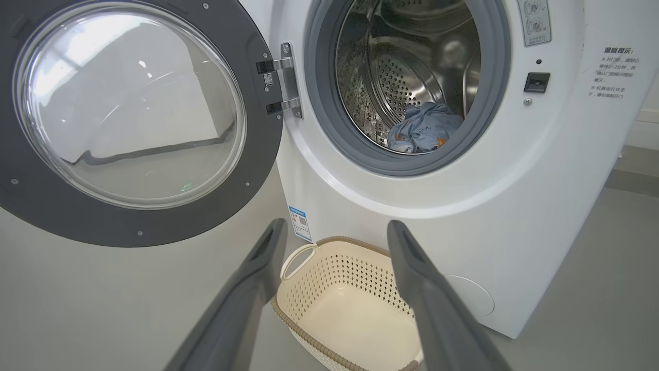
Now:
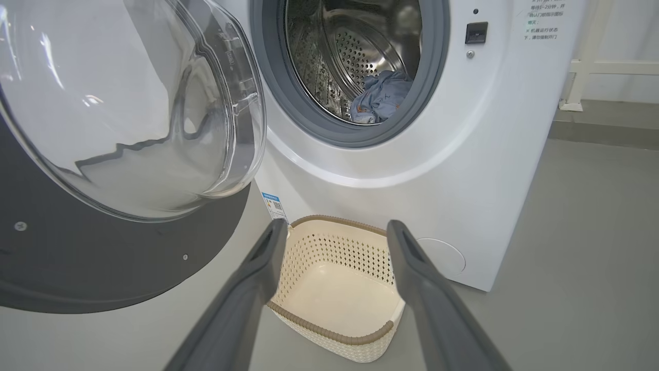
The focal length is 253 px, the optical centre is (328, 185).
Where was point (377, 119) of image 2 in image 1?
[415, 149]
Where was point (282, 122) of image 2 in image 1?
[321, 142]
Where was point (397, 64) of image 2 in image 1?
[437, 94]
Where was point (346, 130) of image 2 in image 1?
[382, 156]
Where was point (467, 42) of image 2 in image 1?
[526, 90]
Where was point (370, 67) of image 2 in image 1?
[409, 95]
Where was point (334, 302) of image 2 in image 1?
[352, 328]
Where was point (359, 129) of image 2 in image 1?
[396, 157]
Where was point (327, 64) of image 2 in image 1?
[367, 88]
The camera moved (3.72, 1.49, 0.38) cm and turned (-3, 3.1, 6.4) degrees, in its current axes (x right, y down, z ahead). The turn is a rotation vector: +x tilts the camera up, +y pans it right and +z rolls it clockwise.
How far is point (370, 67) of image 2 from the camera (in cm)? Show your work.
In image 1: (409, 95)
Lens distortion: small
Corrected for the turn = (409, 95) rotated by (3, -3.1, -6.4) degrees = (384, 73)
Disparity in x = 384 - 370 = 14 px
Pixels from centre = 384 - 328 = 56 px
Depth = (focal length * move right - pixels from centre * move ahead) / disparity = (253 * 3.72 - 56 * 0.38) / 14 = (941.16 - 21.28) / 14 = 919.88 / 14 = 65.7 cm
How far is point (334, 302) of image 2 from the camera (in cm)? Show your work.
In image 1: (352, 328)
Lens distortion: small
Corrected for the turn = (352, 328) rotated by (3, -3.1, -6.4) degrees = (352, 308)
Disparity in x = 352 - 334 = 18 px
Pixels from centre = 352 - 328 = 24 px
Depth = (focal length * move right - pixels from centre * move ahead) / disparity = (253 * 3.72 - 24 * 0.38) / 18 = (941.16 - 9.12) / 18 = 932.04 / 18 = 51.8 cm
